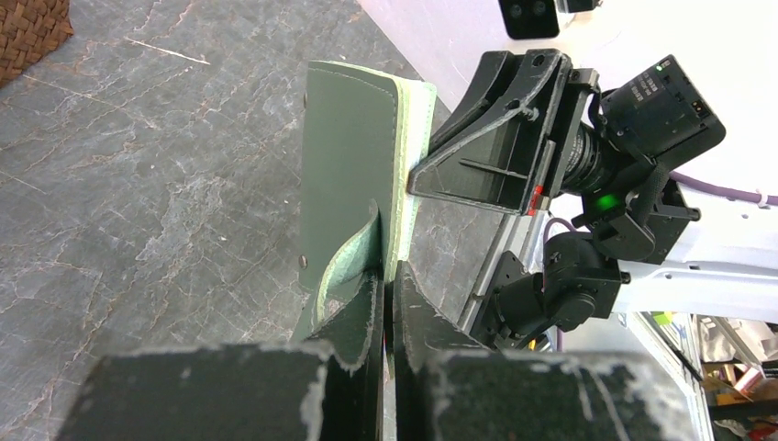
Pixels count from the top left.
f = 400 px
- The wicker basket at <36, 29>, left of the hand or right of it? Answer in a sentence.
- In the photo, the wicker basket at <36, 29> is found to the left of the gripper.
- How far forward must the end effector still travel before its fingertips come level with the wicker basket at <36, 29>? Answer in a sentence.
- In the pointing direction, the distance still to close between the jaws and the wicker basket at <36, 29> is 18.4 cm.
